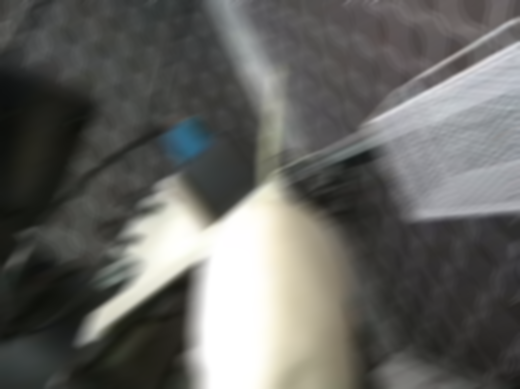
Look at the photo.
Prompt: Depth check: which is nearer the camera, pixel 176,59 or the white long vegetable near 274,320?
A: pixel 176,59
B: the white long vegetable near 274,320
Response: B

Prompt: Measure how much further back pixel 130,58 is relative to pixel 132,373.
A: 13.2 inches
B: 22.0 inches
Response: B

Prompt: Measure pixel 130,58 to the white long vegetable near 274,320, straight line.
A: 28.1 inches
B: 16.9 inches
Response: A

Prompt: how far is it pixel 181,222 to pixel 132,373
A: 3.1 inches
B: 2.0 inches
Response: B

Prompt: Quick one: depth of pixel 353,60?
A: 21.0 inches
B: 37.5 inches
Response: A

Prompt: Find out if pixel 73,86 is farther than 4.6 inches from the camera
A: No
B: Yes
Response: B

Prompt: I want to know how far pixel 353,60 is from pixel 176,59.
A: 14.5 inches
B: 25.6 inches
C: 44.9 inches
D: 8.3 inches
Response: A

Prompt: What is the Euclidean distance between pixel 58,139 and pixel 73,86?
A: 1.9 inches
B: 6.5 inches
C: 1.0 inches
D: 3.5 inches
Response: C

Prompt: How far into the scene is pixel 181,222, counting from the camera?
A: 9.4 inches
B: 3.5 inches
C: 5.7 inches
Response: C

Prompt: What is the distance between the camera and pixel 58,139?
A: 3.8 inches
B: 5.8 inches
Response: B

